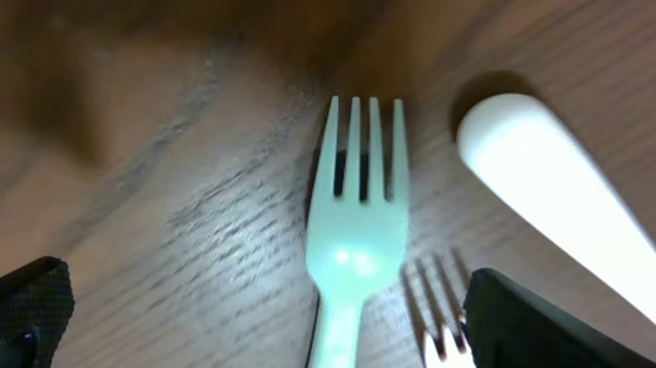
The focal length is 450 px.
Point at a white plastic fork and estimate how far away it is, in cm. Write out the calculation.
Pixel: (358, 227)
Opposite edges: (308, 238), (406, 245)
Span in the image = sqrt((406 - 308)^2 + (245 - 238)^2) = 98 px
Real span: about 2.5 cm
Depth = focal length * real span / span in the image = 450 * 2.5 / 98 = 11.5 cm
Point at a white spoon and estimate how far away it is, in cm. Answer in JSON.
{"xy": [522, 152], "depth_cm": 10.8}
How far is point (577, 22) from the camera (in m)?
0.10
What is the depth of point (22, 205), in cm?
12.1
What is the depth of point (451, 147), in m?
0.11
